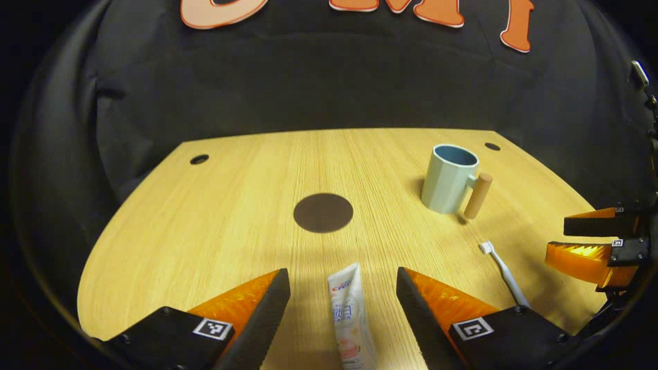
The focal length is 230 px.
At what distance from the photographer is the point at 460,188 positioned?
0.261 m

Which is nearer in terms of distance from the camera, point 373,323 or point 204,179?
point 373,323

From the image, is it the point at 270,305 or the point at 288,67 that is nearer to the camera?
the point at 270,305

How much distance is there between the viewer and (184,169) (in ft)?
1.357

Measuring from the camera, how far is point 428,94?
0.520 meters

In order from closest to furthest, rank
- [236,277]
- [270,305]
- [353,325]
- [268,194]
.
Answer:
[270,305] < [353,325] < [236,277] < [268,194]

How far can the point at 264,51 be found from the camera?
0.433 metres

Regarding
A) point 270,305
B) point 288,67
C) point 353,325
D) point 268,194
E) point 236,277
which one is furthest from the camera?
point 288,67

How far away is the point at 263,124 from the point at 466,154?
1.673 feet

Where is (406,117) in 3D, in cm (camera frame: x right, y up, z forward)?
(21.8, 21.6, 57.7)

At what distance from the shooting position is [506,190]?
33.0cm

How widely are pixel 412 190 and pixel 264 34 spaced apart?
51.4cm

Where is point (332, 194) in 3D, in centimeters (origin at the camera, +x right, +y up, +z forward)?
(0.6, -1.6, 34.1)

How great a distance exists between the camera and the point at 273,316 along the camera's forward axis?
0.336 ft

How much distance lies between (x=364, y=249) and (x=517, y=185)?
0.365 metres

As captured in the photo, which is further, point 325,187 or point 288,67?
point 288,67

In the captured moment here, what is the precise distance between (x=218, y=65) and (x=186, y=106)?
0.178 m

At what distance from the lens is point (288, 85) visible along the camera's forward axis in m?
0.504

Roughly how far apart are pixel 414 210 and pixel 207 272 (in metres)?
0.294

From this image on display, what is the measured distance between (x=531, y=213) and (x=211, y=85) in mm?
798

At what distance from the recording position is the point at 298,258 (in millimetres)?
244

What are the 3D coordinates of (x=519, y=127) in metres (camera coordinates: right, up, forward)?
(0.706, 0.238, 0.578)

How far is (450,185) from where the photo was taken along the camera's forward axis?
0.863ft
